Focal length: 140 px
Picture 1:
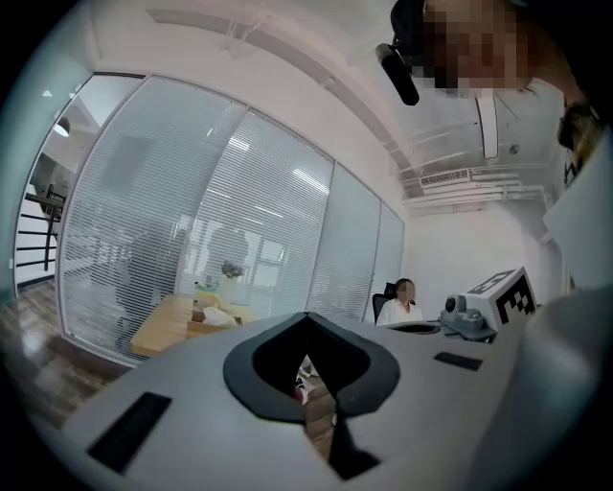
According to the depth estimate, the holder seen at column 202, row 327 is 0.44 m from the camera.
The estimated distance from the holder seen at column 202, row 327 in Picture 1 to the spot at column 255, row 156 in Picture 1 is 1.20 m.
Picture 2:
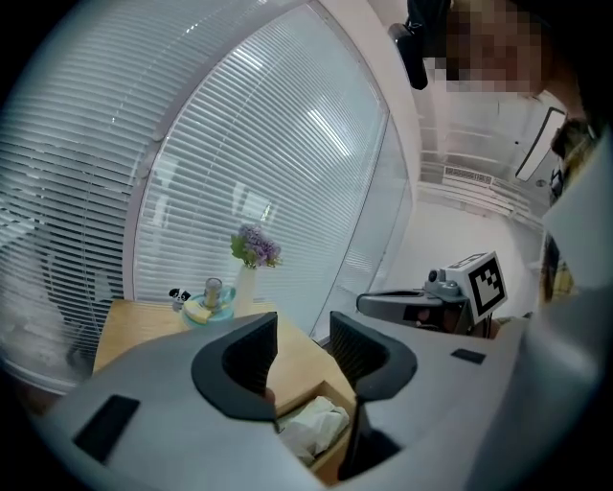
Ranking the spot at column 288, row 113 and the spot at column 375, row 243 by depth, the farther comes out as the spot at column 375, row 243.
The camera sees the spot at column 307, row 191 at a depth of 0.61 m.
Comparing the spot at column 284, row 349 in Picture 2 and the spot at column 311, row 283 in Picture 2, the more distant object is the spot at column 311, row 283 in Picture 2.
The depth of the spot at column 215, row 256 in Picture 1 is 0.89 m.
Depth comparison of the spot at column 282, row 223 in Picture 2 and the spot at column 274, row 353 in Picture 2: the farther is the spot at column 282, row 223 in Picture 2.
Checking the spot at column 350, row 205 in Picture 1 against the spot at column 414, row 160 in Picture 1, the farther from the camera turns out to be the spot at column 414, row 160 in Picture 1.
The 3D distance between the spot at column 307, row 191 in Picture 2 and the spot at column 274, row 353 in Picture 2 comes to 0.60 m.
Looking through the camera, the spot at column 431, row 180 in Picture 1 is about 1.96 m away.
